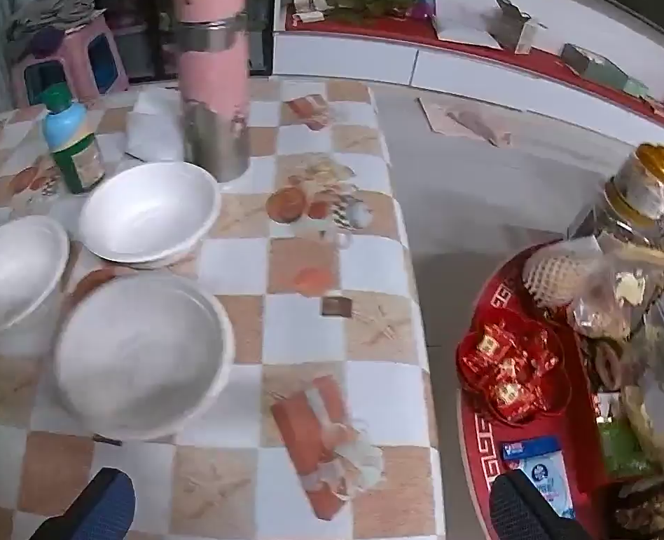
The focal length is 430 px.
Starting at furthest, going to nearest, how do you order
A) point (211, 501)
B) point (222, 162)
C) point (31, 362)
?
point (222, 162) → point (31, 362) → point (211, 501)

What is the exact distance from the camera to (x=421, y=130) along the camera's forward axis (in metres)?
1.601

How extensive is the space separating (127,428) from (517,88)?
1.947 m

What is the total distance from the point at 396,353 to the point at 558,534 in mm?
263

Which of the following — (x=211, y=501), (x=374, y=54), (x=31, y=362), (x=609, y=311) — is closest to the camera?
(x=211, y=501)

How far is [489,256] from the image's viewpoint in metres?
1.220

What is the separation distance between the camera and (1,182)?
0.435 metres

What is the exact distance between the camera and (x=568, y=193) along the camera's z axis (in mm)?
1513

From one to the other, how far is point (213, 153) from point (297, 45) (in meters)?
1.343

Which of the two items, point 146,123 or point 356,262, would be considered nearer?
point 356,262

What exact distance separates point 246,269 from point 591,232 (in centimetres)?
59.0

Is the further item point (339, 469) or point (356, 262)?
point (356, 262)

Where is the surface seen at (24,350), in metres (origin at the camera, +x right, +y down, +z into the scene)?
(-0.266, 0.058, 0.301)

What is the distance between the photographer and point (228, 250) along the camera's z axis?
0.390 metres

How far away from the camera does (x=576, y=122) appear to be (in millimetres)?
1788

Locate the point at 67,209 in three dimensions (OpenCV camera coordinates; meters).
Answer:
(-0.287, -0.078, 0.409)

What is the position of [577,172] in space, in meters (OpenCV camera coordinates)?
(1.057, -0.463, 1.634)

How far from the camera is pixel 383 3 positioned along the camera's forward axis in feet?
5.042

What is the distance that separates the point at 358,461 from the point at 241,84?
341mm

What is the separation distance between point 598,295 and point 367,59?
4.610ft

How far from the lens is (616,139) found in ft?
6.026

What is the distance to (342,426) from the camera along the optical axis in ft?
0.949

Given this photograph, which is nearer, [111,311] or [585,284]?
[111,311]
